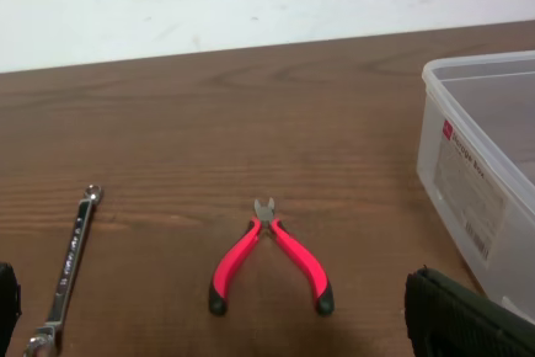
If a banner gradually covered the image from the top down, which of the silver wrench at column 51, row 335 or the red pliers at column 263, row 220 would be hidden first?
A) the red pliers
B) the silver wrench
Answer: A
If I tell you to grab whichever is farther left in the image, which do you take, the silver wrench at column 51, row 335 or the red pliers at column 263, row 220?
A) the silver wrench
B) the red pliers
Answer: A
If the camera were rotated 180 degrees about its viewing axis, would the silver wrench at column 51, row 335 appear to the left of the gripper?
A) no
B) yes
Answer: A
